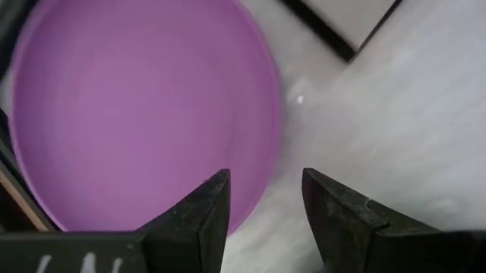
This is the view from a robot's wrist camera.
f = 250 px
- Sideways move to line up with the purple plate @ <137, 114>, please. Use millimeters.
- Left 102 millimeters.
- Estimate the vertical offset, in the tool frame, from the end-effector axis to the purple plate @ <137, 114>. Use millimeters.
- Up 4 millimeters.
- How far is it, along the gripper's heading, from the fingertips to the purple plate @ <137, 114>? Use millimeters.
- About 105 millimeters.
